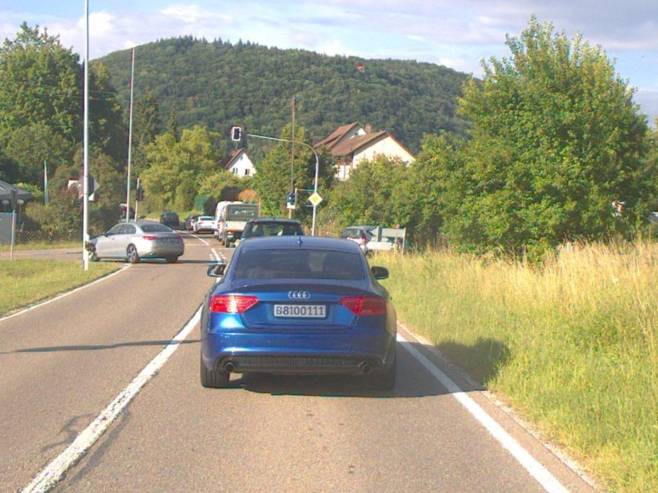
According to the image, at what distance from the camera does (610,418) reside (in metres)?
8.33

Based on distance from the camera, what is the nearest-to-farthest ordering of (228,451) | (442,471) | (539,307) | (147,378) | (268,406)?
1. (442,471)
2. (228,451)
3. (268,406)
4. (147,378)
5. (539,307)

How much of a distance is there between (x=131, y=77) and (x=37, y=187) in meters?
18.2

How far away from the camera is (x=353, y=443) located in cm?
790

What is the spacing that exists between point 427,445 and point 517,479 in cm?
109

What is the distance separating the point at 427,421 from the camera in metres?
9.12

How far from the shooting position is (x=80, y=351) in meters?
13.5

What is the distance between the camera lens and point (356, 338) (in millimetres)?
9655

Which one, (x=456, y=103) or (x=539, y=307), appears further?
(x=456, y=103)

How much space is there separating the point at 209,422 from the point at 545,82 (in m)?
22.6

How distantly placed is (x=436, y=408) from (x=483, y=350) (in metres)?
3.64

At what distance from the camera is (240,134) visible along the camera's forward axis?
64337 mm

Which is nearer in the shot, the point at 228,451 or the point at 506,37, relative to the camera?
the point at 228,451

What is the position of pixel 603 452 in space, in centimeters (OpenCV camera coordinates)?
(182, 131, 765)

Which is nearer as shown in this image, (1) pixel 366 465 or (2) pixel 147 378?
(1) pixel 366 465

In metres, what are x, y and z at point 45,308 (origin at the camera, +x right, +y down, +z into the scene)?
(-4.92, 1.02, 19.87)

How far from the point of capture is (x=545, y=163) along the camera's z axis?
29.0 m

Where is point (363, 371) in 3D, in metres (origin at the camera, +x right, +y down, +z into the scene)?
(0.29, 1.02, 9.81)

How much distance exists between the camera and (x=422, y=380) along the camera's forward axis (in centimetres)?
1140

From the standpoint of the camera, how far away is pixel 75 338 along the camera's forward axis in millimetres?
14866

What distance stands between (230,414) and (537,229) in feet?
70.6

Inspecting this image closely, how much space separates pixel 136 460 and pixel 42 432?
133 cm

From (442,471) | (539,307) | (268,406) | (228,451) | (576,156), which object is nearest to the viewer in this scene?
(442,471)
